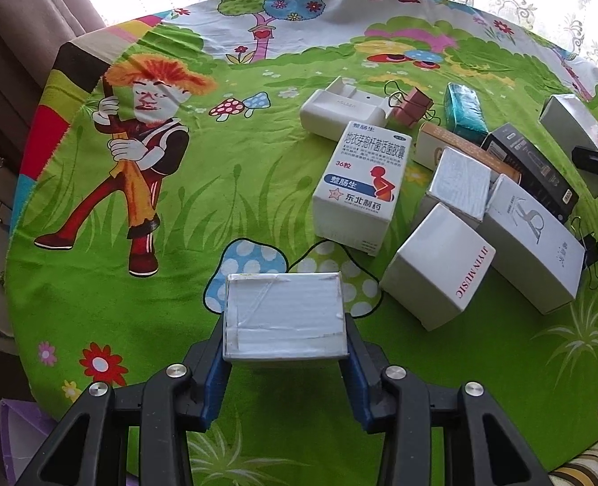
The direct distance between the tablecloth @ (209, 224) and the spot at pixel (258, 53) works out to 27 cm.
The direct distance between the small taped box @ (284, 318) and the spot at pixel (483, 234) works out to 13 cm.
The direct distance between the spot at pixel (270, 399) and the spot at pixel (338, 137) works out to 18 cm.
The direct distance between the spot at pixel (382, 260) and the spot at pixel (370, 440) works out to 10 cm.
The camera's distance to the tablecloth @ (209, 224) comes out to 18 cm.
